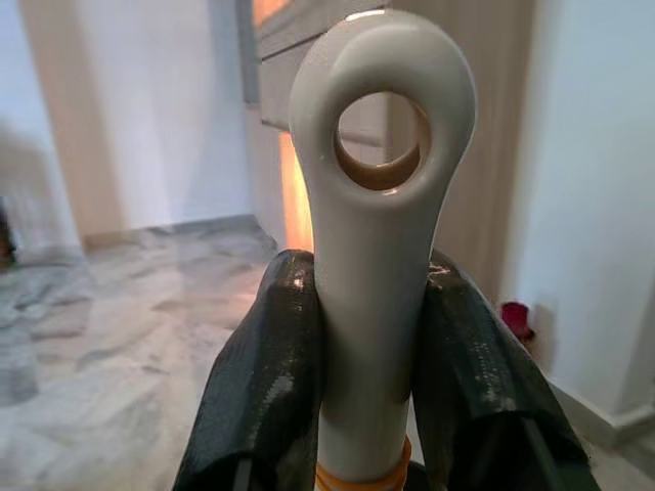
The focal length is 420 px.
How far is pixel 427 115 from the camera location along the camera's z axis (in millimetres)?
62

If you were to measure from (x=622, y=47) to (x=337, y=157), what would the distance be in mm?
1139

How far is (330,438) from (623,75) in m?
1.13

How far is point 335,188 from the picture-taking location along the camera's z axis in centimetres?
6.2

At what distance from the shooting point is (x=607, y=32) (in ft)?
3.05

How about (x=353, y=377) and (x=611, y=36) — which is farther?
(x=611, y=36)

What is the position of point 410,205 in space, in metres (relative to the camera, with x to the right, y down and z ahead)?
(0.012, -0.006, 0.062)

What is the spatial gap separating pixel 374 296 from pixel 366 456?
0.04 meters

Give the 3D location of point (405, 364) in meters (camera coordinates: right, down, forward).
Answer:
(0.014, 0.023, 0.078)

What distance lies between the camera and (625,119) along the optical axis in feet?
3.01

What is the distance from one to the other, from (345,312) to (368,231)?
0.052 feet

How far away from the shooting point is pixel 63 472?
1.00 m

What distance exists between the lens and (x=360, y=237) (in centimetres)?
6.4

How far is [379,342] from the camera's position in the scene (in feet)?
0.24

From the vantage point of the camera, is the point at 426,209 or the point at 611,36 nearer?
the point at 426,209

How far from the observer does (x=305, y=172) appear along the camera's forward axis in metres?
0.07

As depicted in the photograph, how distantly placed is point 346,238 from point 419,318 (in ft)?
0.07

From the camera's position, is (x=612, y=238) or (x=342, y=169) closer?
(x=342, y=169)

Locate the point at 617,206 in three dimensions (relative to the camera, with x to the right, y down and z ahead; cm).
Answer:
(66.0, -8.8, 95.1)

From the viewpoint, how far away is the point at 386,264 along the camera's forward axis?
6.6 cm
